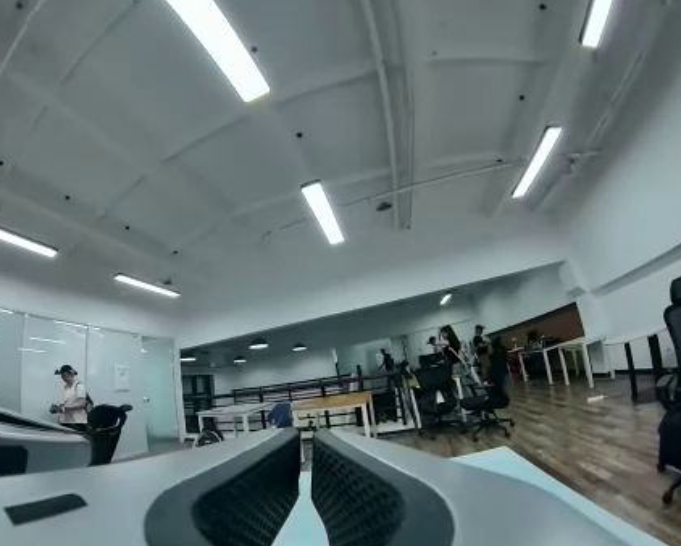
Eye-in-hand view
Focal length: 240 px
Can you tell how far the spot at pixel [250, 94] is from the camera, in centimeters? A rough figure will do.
I'd say 137 cm.
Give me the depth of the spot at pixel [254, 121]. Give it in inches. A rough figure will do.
Estimated at 91 in.
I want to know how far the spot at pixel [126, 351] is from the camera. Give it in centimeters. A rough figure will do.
334 cm or so.
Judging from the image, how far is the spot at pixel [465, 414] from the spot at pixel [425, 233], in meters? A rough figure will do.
I get 3.03 m.
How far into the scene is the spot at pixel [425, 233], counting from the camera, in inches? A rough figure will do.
About 170 in.
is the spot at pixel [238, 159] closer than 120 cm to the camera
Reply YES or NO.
NO
